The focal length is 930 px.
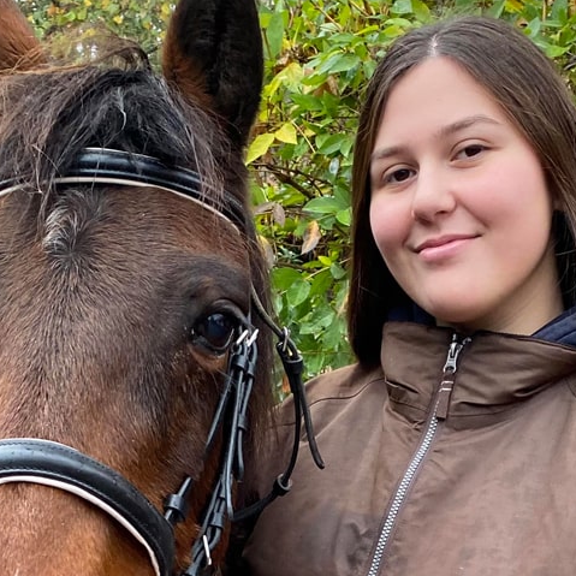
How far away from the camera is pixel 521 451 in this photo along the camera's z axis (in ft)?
5.27

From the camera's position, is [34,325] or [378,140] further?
[378,140]

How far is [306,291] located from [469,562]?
147cm

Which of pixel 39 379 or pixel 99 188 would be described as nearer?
pixel 39 379

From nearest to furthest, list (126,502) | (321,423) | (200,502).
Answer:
(126,502) → (200,502) → (321,423)

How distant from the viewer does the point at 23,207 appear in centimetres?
166

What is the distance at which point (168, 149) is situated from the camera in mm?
1758

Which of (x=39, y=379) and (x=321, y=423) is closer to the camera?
(x=39, y=379)

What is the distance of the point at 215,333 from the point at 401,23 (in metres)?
1.48

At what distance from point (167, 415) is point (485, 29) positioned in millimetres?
990

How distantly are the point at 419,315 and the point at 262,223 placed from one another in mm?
1356

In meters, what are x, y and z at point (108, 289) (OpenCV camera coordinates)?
(-0.29, 0.00, 1.51)

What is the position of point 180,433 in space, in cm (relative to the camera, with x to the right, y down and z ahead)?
(-18, 25, 157)

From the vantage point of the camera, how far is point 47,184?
165 centimetres

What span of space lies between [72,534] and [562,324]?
0.94 metres

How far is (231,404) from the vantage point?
1684 mm

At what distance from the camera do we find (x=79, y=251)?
61.1 inches

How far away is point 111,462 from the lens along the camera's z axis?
4.61 ft

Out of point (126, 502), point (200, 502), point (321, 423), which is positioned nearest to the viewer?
point (126, 502)

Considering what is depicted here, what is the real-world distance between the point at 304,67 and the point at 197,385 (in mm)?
1558

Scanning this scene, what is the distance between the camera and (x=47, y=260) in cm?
155

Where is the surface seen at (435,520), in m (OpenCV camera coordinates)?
(0.25, 0.40, 1.59)

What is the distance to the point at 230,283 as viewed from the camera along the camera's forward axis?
64.1 inches
